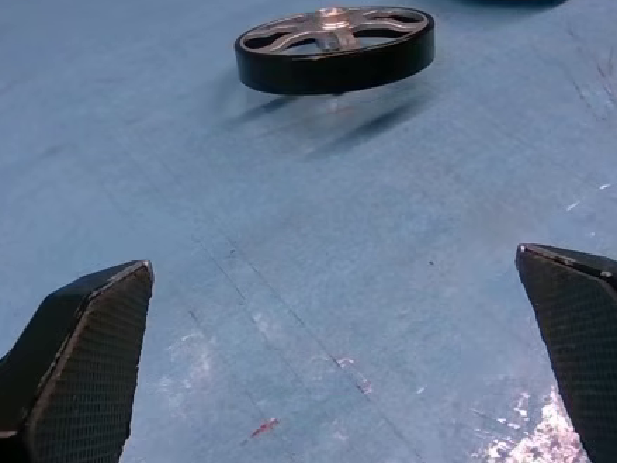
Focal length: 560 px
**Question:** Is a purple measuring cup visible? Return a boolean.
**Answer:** false

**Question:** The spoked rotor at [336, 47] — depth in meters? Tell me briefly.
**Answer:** Depth: 0.221 m.

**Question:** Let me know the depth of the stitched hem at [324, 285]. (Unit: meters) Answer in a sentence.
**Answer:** I can't see the stitched hem here.

